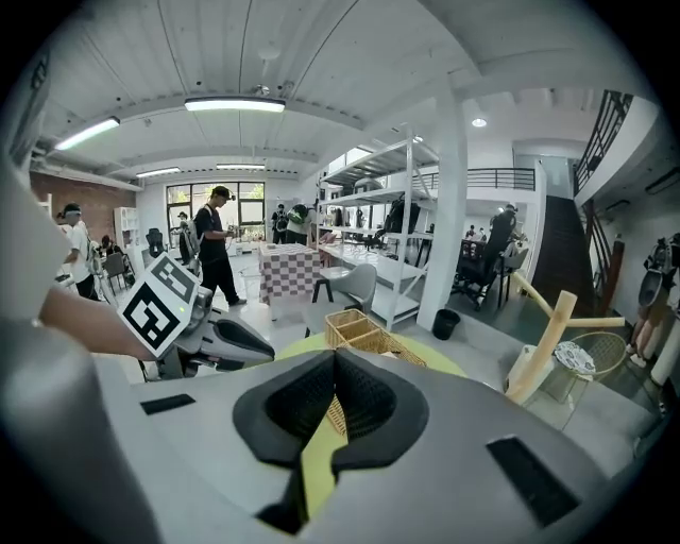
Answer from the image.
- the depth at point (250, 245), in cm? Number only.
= 502.2
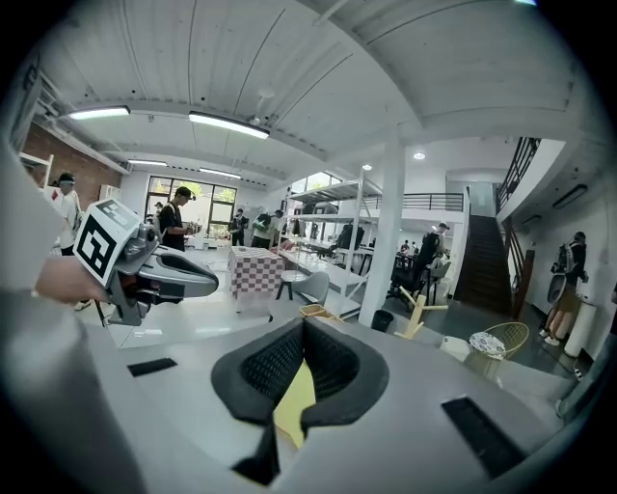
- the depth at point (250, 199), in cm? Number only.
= 526.5
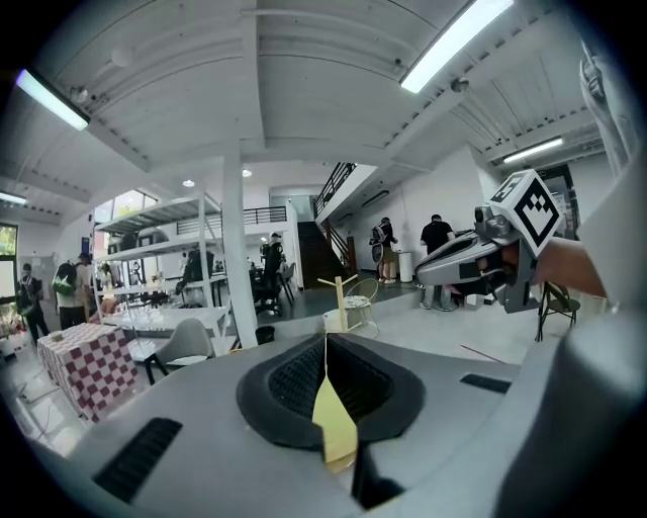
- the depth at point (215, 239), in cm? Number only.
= 150.0
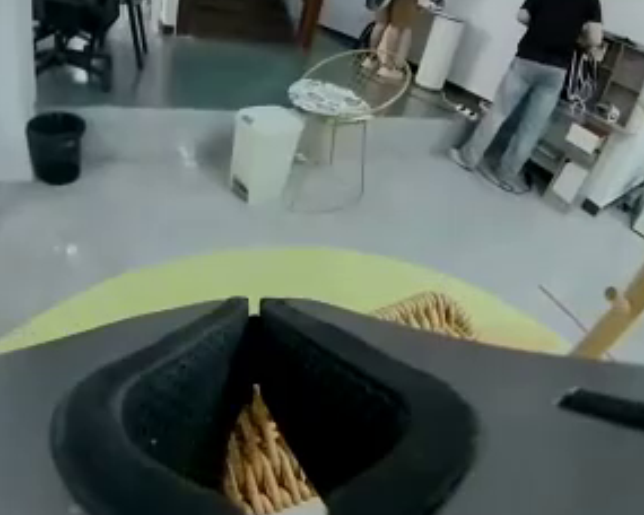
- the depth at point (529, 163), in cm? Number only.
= 269.8
